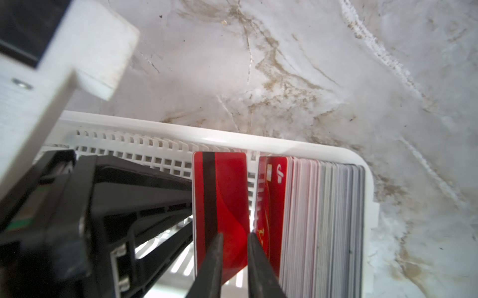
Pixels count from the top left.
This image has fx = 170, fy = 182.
[request] Measure the sideways offset of the white slotted basket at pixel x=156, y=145 from the jaws. Give it in cm.
[reply] 7.4 centimetres to the left
[request] The red credit card at pixel x=219, y=169: how do the jaws need to move on all three axes to get there, in cm?
[reply] 0.9 centimetres to the left / 3.6 centimetres up / 1.6 centimetres forward
[request] In the picture from the camera on the wrist, what's the up/down difference between the white slotted basket and the gripper's direction line, in cm?
[reply] 2.1 centimetres up
[request] Would a 3.9 centimetres advance of the TCP along its approach vector fall short of the white slotted basket? Reply YES or NO.
[reply] YES
